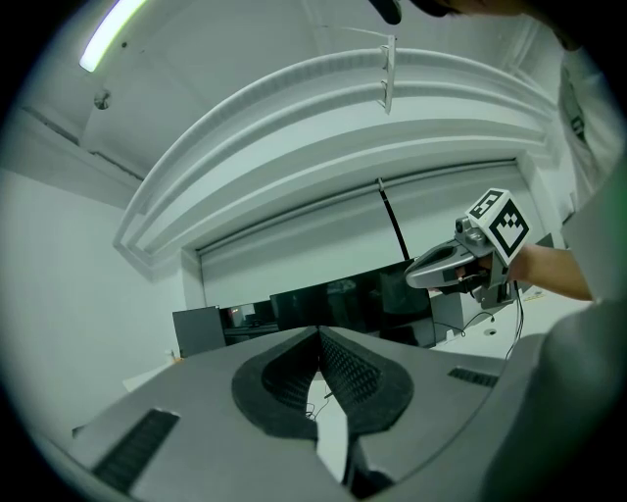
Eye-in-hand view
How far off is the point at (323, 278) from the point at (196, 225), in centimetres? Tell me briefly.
About 121.2 cm.
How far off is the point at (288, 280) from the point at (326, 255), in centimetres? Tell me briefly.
About 33.0 cm.
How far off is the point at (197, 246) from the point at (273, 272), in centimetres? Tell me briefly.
About 86.9 cm.
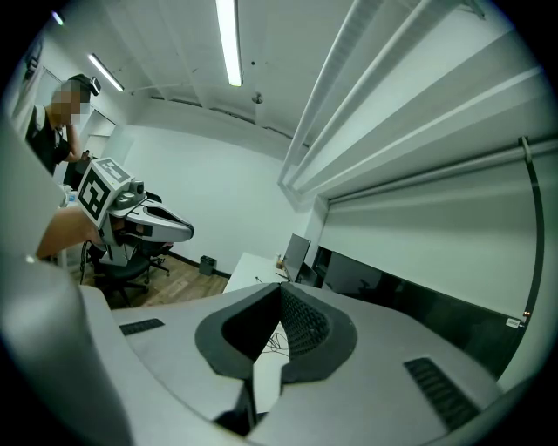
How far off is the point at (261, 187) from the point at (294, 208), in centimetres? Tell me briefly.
About 73.0 cm.
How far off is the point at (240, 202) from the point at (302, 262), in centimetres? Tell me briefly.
About 182.9 cm.
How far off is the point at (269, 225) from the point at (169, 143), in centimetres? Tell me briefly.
About 297.9 cm.
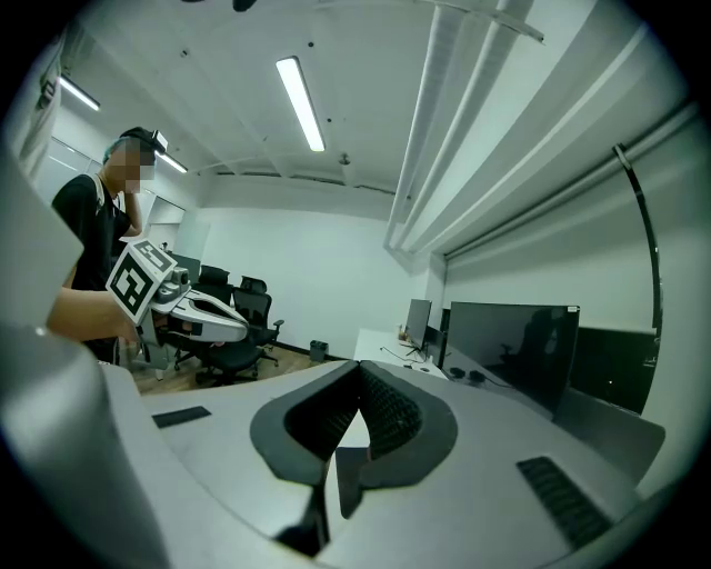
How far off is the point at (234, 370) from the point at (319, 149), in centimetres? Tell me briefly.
About 255.6 cm.
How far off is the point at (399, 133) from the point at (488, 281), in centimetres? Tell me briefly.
About 214.6 cm.
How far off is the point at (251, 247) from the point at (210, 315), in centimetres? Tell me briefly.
About 354.3 cm.
